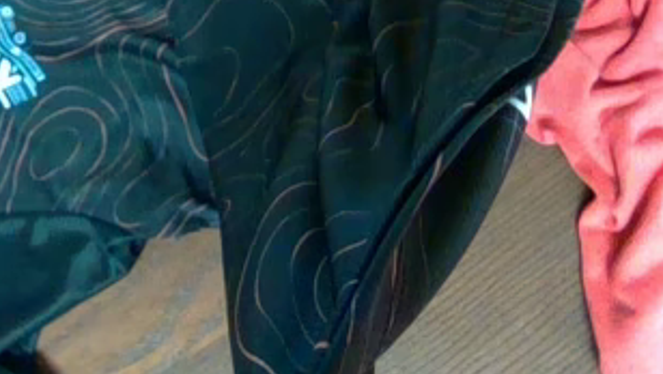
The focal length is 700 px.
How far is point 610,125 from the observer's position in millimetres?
348

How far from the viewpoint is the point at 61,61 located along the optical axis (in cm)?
40.4

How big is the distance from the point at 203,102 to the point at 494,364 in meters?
0.211

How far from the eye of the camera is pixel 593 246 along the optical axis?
366 mm

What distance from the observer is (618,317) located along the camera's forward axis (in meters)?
0.353

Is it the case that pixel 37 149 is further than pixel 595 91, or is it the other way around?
pixel 37 149

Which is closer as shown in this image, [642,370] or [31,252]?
[642,370]

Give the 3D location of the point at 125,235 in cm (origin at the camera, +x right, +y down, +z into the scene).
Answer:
(-11.6, 2.7, 38.5)

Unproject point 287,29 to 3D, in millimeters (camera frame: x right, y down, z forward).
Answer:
(-25, -86, 385)

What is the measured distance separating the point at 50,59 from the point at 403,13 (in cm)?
20.9

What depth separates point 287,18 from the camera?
385mm

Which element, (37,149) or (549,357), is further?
(37,149)

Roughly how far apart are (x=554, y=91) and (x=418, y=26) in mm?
77

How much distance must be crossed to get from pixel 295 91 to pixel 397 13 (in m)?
0.066

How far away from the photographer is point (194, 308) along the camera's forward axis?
39.0 centimetres

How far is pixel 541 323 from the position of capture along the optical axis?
0.369 m

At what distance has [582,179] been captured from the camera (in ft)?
1.241

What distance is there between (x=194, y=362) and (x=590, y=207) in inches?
8.95

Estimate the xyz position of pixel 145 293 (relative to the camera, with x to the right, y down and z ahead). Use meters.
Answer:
(-0.108, 0.061, 0.394)

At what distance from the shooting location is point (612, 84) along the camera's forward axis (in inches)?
13.82

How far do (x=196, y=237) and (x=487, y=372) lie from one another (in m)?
0.175
